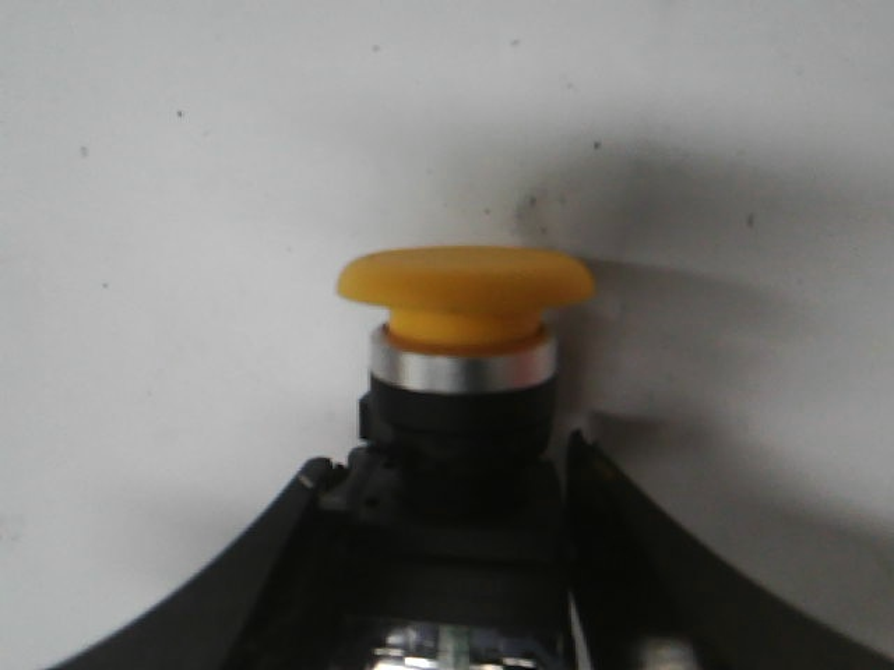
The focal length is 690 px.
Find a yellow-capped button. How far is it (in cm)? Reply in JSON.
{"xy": [454, 299], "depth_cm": 9.1}
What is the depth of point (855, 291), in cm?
12.1
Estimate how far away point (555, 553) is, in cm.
9.3
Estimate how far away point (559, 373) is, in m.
0.131
